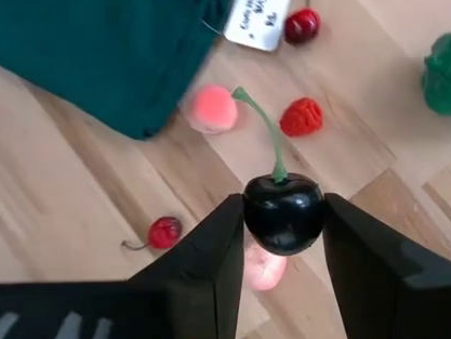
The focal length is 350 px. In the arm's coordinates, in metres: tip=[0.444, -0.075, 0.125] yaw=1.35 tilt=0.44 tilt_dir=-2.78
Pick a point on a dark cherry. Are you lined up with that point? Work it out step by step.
Dark cherry: at (284, 204)
Spot straight below the gripper: (288, 208)
Offset right in the image ~ 0.001 m
Offset up in the image ~ 0.003 m
Image right, in the arm's axes = (cos(yaw), sin(yaw)) = (cos(1.35), sin(1.35)) = (0.219, 0.976)
Image up, in the arm's axes = (-sin(yaw), cos(yaw)) = (-0.976, 0.219)
Move = offset right * image right + offset up * image up = 0.001 * (0.219, 0.976) + 0.003 * (-0.976, 0.219) = (-0.003, 0.002) m
Goal = tip + move = (0.444, -0.075) + (-0.003, 0.002) = (0.441, -0.073) m
Distance to move = sqrt((-0.003)**2 + 0.002**2) = 0.004 m
Lined up (within 0.02 m)? 0.004 < 0.02, so yes
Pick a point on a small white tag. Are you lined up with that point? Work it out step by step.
Small white tag: at (253, 30)
Spot straight below the gripper: (288, 208)
Offset right in the image ~ -0.041 m
Offset up in the image ~ 0.097 m
Image right, in the arm's axes = (cos(yaw), sin(yaw)) = (cos(1.35), sin(1.35)) = (0.219, 0.976)
Image up, in the arm's axes = (-sin(yaw), cos(yaw)) = (-0.976, 0.219)
Move = offset right * image right + offset up * image up = -0.041 * (0.219, 0.976) + 0.097 * (-0.976, 0.219) = (-0.104, -0.019) m
Goal = tip + move = (0.444, -0.075) + (-0.104, -0.019) = (0.340, -0.094) m
Distance to move = sqrt((-0.104)**2 + (-0.019)**2) = 0.106 m
Lined up (within 0.02 m)? 0.106 >= 0.02, so no
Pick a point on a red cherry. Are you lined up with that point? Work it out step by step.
Red cherry: at (302, 27)
Spot straight below the gripper: (288, 208)
Offset right in the image ~ -0.008 m (measured parallel to the ground, though from here the point appears right of the landing spot)
Offset up in the image ~ 0.092 m
Image right, in the arm's axes = (cos(yaw), sin(yaw)) = (cos(1.35), sin(1.35)) = (0.219, 0.976)
Image up, in the arm's axes = (-sin(yaw), cos(yaw)) = (-0.976, 0.219)
Move = offset right * image right + offset up * image up = -0.008 * (0.219, 0.976) + 0.092 * (-0.976, 0.219) = (-0.092, 0.012) m
Goal = tip + move = (0.444, -0.075) + (-0.092, 0.012) = (0.352, -0.063) m
Distance to move = sqrt((-0.092)**2 + 0.012**2) = 0.093 m
Lined up (within 0.02 m)? 0.093 >= 0.02, so no
